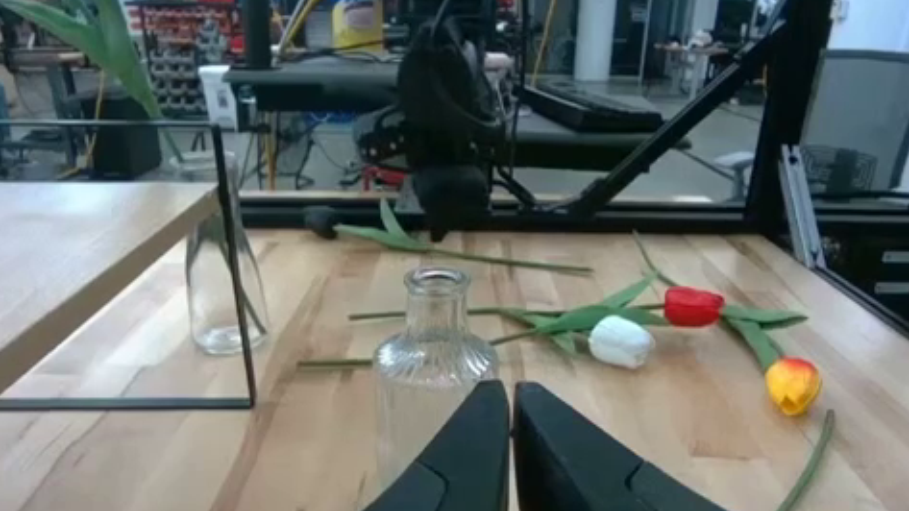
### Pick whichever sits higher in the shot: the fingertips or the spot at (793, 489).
The fingertips are higher in the shot.

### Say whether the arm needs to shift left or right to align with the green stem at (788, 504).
Looks like right.

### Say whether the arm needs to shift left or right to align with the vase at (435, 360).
Looks like left.

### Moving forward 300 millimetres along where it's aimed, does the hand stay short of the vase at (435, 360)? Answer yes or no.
no

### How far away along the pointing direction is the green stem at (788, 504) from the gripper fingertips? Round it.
About 17 centimetres along the axis.

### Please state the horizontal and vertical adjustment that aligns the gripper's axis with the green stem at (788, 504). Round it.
It's 16 centimetres to the right and 15 centimetres down in the gripper's frame.

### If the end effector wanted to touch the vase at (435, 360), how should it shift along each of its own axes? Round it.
The fingertips will meet the vase at (435, 360) after a gripper-frame move of 2 centimetres to the left, 6 centimetres down and 14 centimetres forward.

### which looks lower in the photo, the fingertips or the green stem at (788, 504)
The green stem at (788, 504) is lower in the photo.

